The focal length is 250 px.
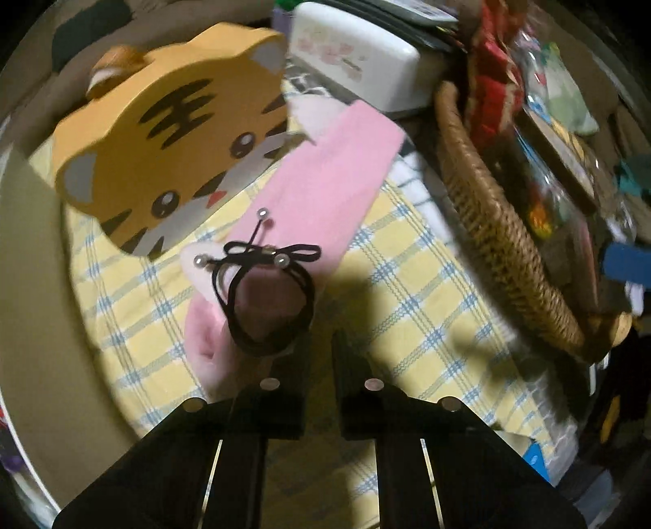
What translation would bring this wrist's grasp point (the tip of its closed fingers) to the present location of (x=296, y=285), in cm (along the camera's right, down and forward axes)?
(-1.3, -2.6, 1.1)

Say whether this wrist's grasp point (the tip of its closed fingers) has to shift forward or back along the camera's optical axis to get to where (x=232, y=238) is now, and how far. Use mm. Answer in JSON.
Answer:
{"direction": "forward", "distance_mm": 20}

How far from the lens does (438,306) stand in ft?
0.536

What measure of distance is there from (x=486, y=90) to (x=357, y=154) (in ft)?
0.464

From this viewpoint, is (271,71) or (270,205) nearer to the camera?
(271,71)

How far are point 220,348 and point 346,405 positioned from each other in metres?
0.083

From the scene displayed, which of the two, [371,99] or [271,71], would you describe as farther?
[371,99]

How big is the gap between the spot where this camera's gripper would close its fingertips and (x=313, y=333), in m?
0.021

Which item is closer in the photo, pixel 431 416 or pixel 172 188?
pixel 431 416

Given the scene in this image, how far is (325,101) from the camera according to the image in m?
0.149

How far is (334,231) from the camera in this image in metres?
0.153

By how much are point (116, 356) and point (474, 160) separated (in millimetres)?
267

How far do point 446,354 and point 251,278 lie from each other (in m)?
0.140

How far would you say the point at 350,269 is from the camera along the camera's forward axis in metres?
0.165

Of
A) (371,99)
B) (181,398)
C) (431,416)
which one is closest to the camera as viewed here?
(431,416)

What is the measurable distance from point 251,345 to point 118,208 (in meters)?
0.100

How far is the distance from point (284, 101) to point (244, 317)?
13.3 centimetres

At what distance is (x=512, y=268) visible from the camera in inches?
4.75

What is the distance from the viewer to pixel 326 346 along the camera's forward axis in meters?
0.149

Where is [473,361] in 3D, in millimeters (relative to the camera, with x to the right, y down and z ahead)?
(115, 68, 153)

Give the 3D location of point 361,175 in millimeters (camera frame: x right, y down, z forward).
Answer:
(28, -64, 159)

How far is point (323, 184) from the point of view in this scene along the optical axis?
15.7 centimetres

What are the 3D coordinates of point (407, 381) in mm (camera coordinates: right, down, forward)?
(58, 73, 147)

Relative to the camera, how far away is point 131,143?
7.4cm

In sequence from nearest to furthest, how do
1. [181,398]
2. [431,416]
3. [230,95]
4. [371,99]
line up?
[431,416] < [230,95] < [181,398] < [371,99]

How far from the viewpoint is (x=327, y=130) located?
0.153m

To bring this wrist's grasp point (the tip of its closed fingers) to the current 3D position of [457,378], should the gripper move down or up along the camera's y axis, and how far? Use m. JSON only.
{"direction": "down", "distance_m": 0.043}
